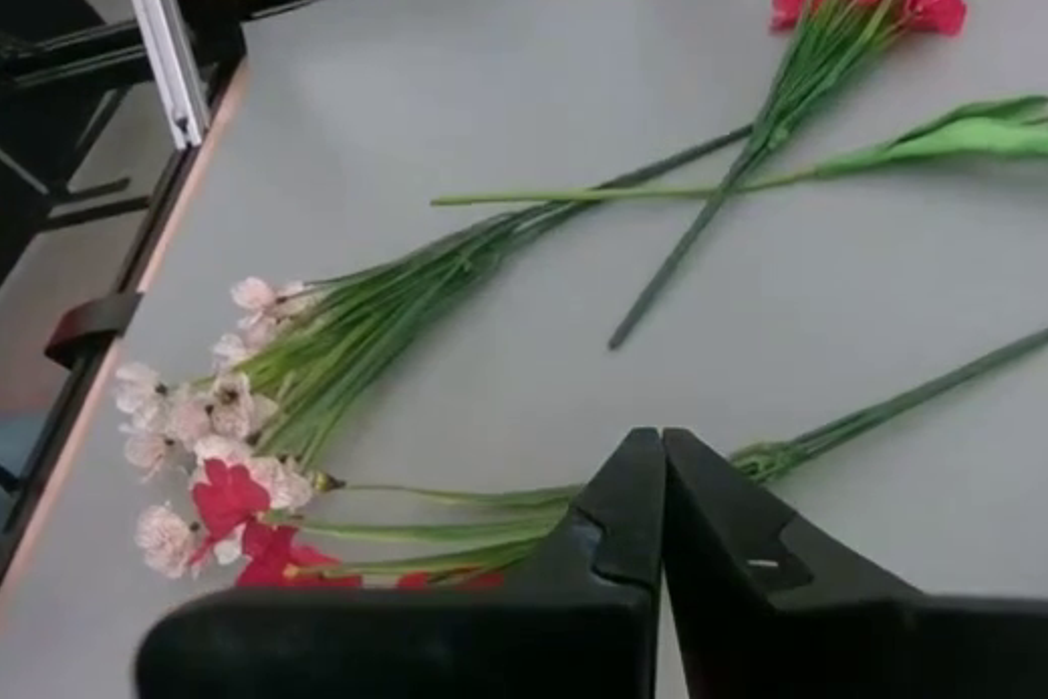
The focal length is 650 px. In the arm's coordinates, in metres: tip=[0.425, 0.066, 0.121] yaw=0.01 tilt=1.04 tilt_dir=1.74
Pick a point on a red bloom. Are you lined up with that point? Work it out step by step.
Red bloom: pixel (265, 561)
Where the gripper would land if lowered vertically: (742, 629)
Offset right in the image ≈ -0.132 m
Offset up in the image ≈ 0.013 m
Image right, in the arm's axes = (cos(yaw), sin(yaw)) = (cos(0.01), sin(0.01)) = (1.000, 0.010)
Image up, in the arm's axes = (-sin(yaw), cos(yaw)) = (-0.010, 1.000)
Move = offset right · image right + offset up · image up = -0.132 · (1.000, 0.010) + 0.013 · (-0.010, 1.000) = (-0.132, 0.012) m
New position = tip + move = (0.425, 0.066) + (-0.132, 0.012) = (0.293, 0.078) m
Distance to move = √((-0.132)² + 0.012²) = 0.133 m
Lined up (within 0.02 m)? 0.133 ≥ 0.02, so no
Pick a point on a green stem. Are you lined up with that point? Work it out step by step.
Green stem: pixel (907, 399)
Where the gripper would land if lowered vertically: (742, 629)
Offset right in the image ≈ 0.067 m
Offset up in the image ≈ 0.071 m
Image right, in the arm's axes = (cos(yaw), sin(yaw)) = (cos(0.01), sin(0.01)) = (1.000, 0.010)
Image up, in the arm's axes = (-sin(yaw), cos(yaw)) = (-0.010, 1.000)
Move = offset right · image right + offset up · image up = 0.067 · (1.000, 0.010) + 0.071 · (-0.010, 1.000) = (0.066, 0.072) m
New position = tip + move = (0.425, 0.066) + (0.066, 0.072) = (0.491, 0.138) m
Distance to move = √(0.066² + 0.072²) = 0.098 m
Lined up (within 0.02 m)? 0.098 ≥ 0.02, so no
